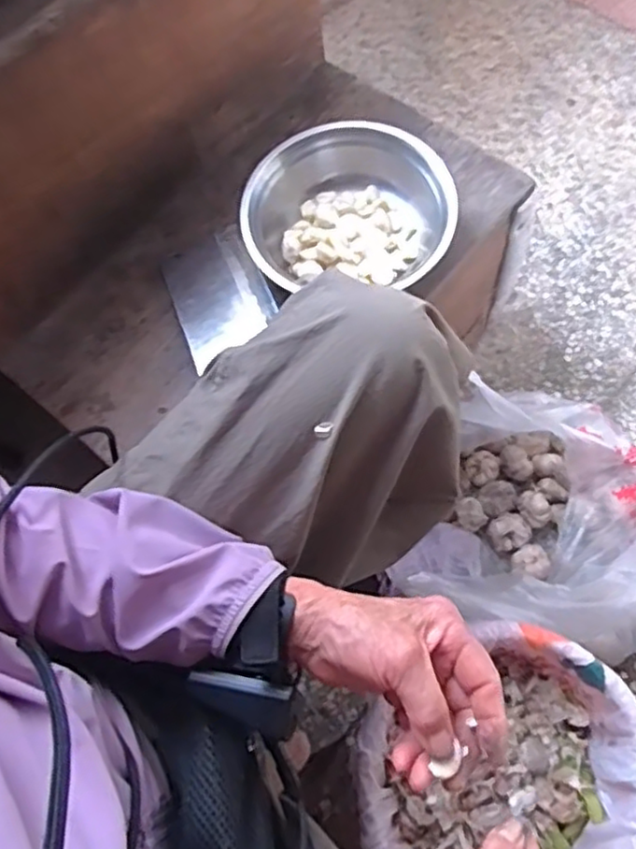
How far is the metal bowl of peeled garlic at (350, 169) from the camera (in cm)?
67.6
